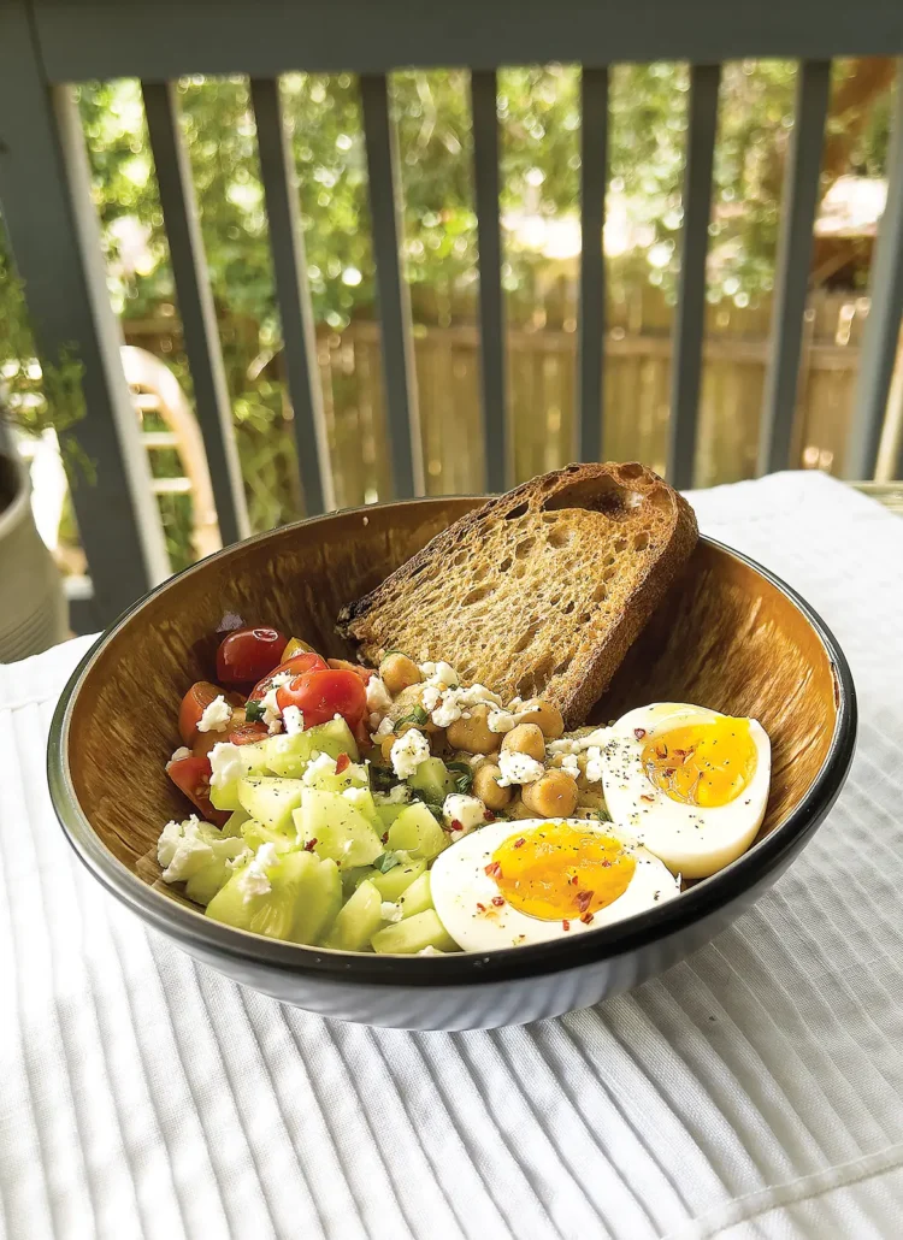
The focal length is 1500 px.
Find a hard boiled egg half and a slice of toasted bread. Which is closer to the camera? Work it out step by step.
Hard boiled egg half: at (542, 880), depth: about 32.6 cm
Slice of toasted bread: at (537, 585), depth: about 42.4 cm
Depths: 32.6 < 42.4
Answer: hard boiled egg half
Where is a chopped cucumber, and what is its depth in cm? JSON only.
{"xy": [284, 899], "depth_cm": 30.7}
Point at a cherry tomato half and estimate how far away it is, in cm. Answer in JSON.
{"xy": [325, 697], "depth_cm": 36.6}
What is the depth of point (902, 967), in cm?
33.6
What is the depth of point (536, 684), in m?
0.41
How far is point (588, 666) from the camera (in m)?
0.40
